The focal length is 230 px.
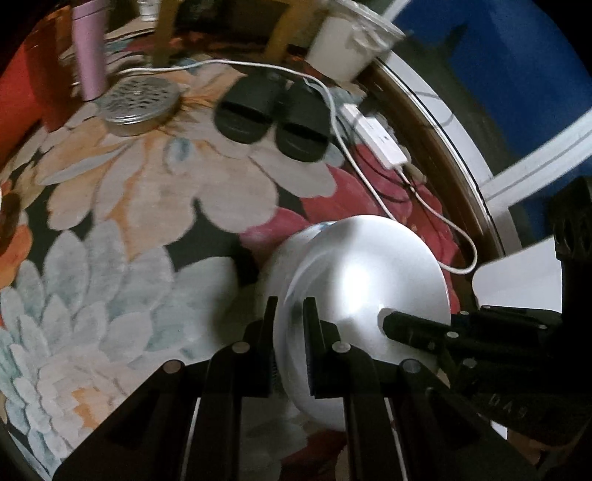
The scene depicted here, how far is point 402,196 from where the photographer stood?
43.6cm

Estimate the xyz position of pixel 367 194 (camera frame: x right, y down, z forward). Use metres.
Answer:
(0.130, -0.093, 0.390)

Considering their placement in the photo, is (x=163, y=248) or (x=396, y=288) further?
(x=163, y=248)

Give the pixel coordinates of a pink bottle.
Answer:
(88, 49)

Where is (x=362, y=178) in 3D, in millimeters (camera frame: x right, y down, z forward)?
(121, -122, 388)

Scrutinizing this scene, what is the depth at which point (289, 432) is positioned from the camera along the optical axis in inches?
7.94

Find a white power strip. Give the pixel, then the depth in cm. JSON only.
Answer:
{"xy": [380, 138], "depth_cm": 43.9}

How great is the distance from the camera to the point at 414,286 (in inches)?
5.09

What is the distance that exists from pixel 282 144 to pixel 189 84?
24.0cm

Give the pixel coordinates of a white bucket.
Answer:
(348, 41)

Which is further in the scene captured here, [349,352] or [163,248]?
[163,248]

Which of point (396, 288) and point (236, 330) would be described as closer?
point (396, 288)

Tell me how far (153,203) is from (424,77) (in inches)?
28.70

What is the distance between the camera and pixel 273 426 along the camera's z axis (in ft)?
0.659

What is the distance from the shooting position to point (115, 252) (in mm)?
201

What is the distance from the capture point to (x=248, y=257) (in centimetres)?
26.6

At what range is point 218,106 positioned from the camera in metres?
0.296

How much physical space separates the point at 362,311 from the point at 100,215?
0.302 meters

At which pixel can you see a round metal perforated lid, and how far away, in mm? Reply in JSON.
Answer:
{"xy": [138, 103], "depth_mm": 228}

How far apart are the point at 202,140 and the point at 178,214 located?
0.422 feet

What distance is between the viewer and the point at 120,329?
0.178 metres
